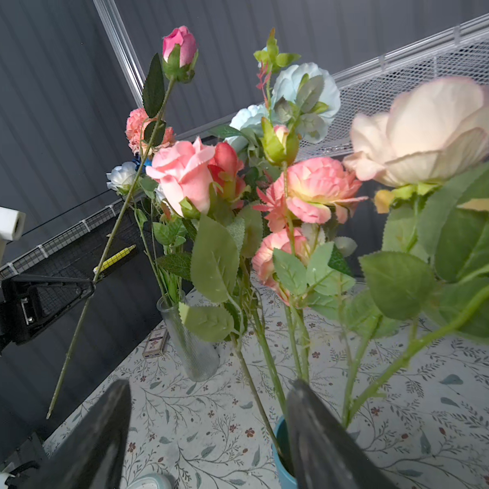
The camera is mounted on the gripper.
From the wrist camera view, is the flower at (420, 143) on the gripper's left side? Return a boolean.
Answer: False
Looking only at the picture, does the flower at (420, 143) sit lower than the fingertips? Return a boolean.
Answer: False.
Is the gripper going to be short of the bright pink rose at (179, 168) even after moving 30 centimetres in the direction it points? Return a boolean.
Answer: False
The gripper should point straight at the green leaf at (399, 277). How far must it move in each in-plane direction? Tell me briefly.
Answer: Approximately 10 centimetres right and 1 centimetre up.
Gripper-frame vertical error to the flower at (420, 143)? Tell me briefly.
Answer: Go 6 centimetres up.
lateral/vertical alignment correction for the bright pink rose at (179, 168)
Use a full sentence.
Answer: Move 2 centimetres left and 4 centimetres up to align with the bright pink rose at (179, 168).
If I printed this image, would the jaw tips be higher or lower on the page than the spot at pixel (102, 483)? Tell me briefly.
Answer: In the image, the jaw tips appear higher than the spot at pixel (102, 483).
